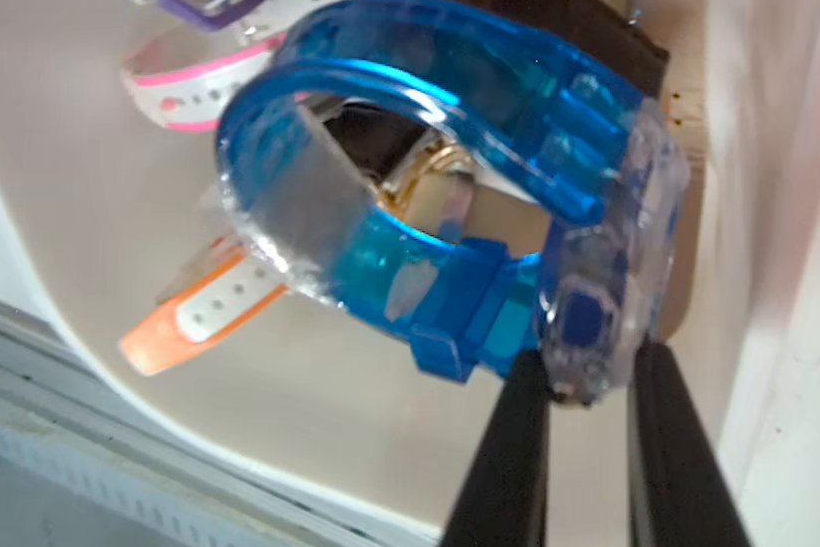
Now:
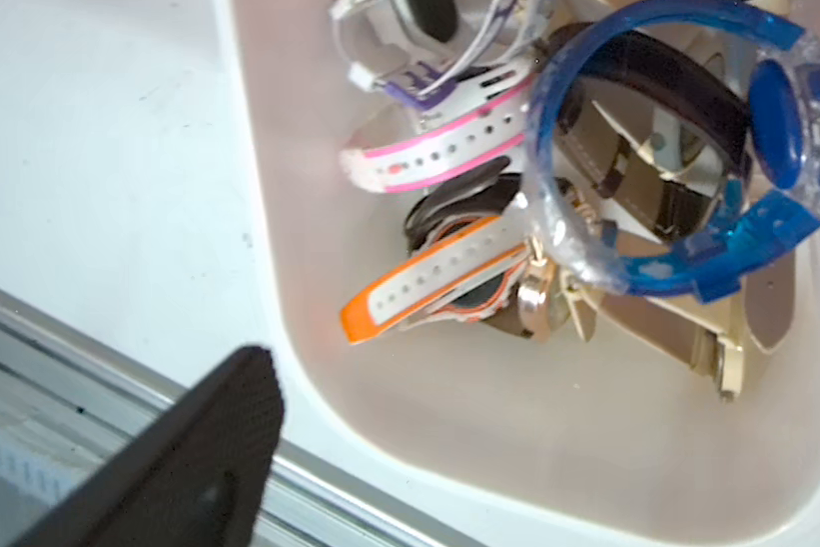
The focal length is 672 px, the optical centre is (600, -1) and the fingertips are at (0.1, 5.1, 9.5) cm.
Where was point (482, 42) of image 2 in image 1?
out of view
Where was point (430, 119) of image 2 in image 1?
[240, 38]
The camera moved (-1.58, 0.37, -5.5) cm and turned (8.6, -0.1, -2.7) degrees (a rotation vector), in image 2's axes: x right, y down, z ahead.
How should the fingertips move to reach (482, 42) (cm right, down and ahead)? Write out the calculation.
Match in image 1: out of view, so can't triangulate
Depth ≈ 18.2 cm
Right of the camera = (x − centre x) × depth ÷ focal length = (482 − 600) × 18.2 ÷ 672 = -3.2 cm
Down from the camera = (y − centre y) × depth ÷ focal length = (42 − (-1)) × 18.2 ÷ 672 = 1.2 cm
Offset = (right, down, depth) − fingertips = (-3.2, 1.2, 18.2) − (0.1, 5.1, 9.5) = (-3.3, -3.9, 8.7) cm
Between the fingers? no
